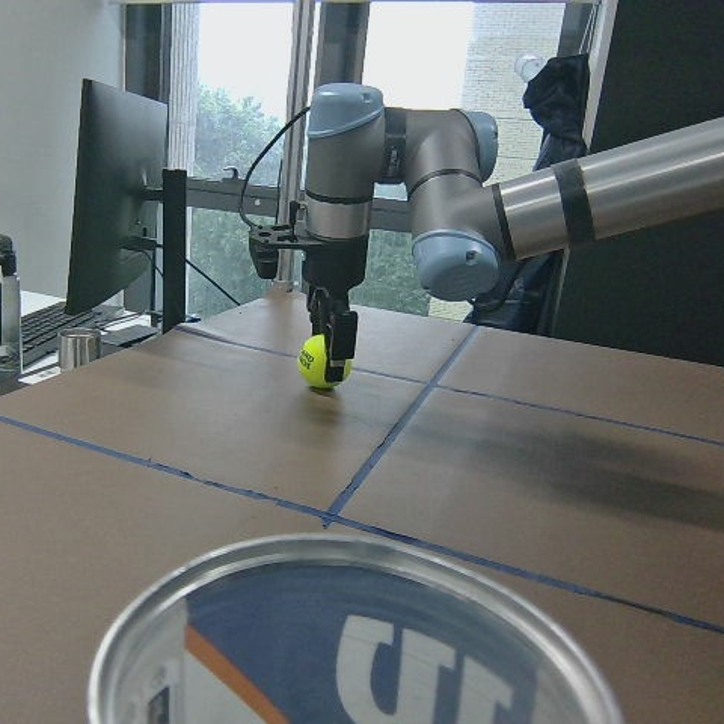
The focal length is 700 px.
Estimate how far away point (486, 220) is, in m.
0.649
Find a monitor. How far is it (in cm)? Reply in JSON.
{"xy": [119, 165], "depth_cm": 108.2}
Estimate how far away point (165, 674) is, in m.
0.391
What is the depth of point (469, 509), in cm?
60.6
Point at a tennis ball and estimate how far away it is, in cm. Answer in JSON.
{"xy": [311, 361], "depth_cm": 85.5}
